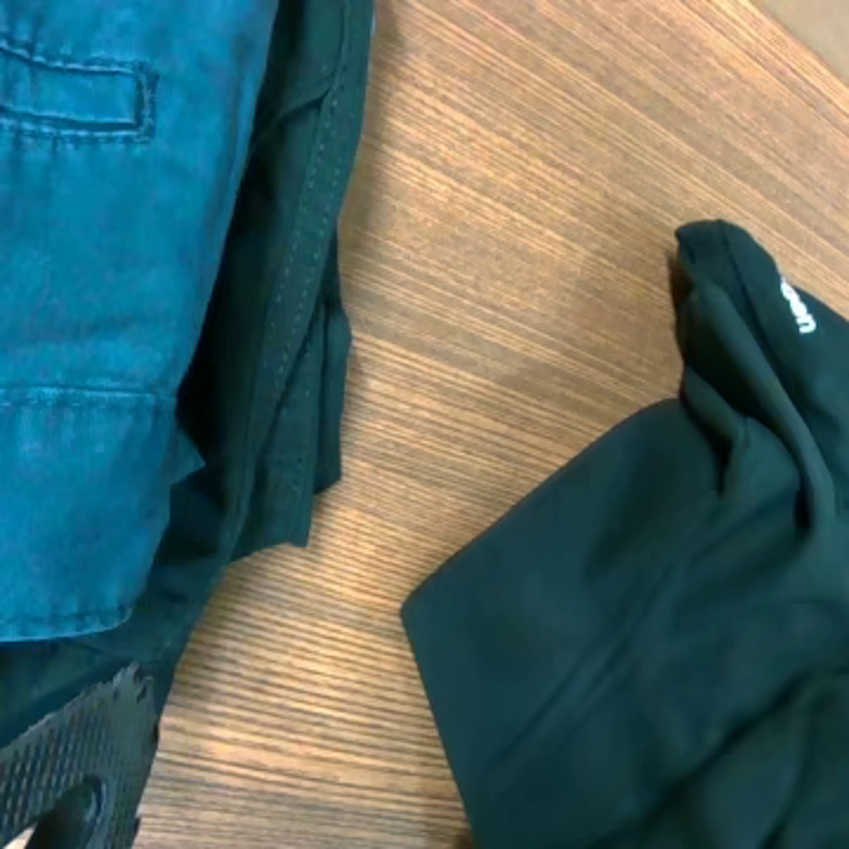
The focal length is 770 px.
Input: Distance between end-effector fingertips and the dark garment at [666, 635]?
A) 0.04 m
B) 0.18 m
C) 0.09 m
Output: B
